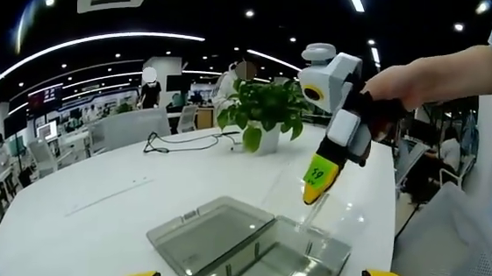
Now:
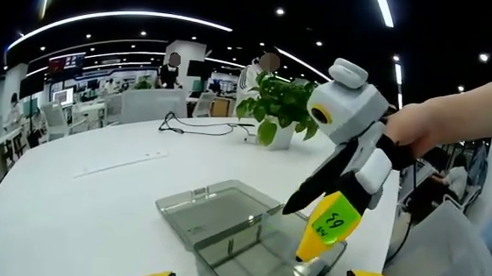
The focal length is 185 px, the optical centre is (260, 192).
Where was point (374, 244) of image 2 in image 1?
[378, 240]
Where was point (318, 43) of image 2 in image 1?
[292, 39]
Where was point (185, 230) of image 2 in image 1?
[179, 261]
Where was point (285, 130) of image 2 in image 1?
[270, 134]
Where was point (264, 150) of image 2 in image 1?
[252, 157]
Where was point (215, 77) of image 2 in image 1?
[195, 89]
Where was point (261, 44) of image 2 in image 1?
[236, 48]
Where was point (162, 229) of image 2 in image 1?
[157, 260]
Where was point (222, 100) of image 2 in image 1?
[205, 110]
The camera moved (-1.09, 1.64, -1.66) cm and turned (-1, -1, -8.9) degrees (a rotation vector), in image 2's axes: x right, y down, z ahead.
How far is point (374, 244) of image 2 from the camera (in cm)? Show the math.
In image 1: (378, 240)
Lens distortion: too large to triangulate
Estimated depth ~ 30.5 cm
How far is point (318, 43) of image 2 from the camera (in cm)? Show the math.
In image 1: (292, 39)
Lens distortion: too large to triangulate
Estimated depth ~ 336.2 cm
